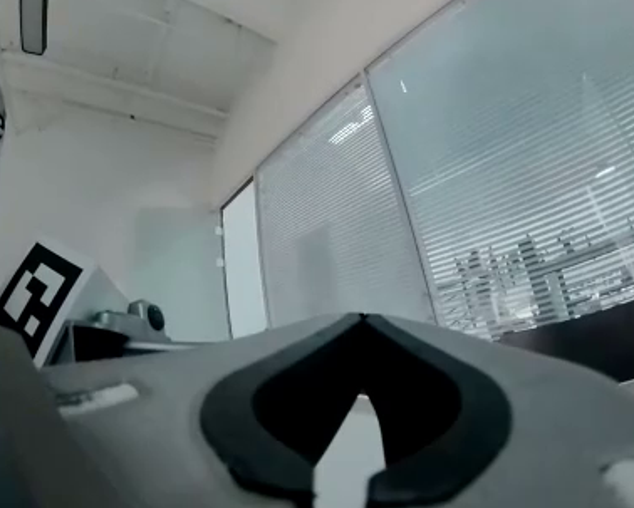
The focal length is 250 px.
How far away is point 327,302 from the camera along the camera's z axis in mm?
1299

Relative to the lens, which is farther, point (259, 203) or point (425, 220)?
point (259, 203)

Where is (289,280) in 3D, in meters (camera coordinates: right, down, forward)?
(-0.163, 0.159, 1.546)

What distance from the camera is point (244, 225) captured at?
6.821 ft

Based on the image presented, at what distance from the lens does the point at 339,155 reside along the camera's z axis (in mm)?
1178

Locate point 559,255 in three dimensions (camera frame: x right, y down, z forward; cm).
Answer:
(66.6, 4.8, 52.8)

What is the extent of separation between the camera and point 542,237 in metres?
0.559

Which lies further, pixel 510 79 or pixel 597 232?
pixel 510 79

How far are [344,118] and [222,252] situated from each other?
181.9 cm

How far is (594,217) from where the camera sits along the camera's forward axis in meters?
0.435

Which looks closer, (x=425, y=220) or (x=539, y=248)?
(x=539, y=248)

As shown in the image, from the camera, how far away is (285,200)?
1.547 metres

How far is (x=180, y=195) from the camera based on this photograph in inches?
93.73

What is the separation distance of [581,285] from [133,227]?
2.919 meters

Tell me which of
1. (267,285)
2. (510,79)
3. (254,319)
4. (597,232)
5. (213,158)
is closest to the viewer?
(597,232)

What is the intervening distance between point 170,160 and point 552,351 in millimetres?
3078

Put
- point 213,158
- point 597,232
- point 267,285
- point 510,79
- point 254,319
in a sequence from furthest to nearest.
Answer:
point 213,158, point 254,319, point 267,285, point 510,79, point 597,232

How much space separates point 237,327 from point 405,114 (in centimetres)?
213.6

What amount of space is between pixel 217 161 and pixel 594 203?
2894 millimetres

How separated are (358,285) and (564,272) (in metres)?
0.793

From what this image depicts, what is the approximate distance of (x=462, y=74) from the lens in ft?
2.152

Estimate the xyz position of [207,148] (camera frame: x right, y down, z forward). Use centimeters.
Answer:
(-123.4, -108.0, 255.6)

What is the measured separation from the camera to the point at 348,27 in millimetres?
1049
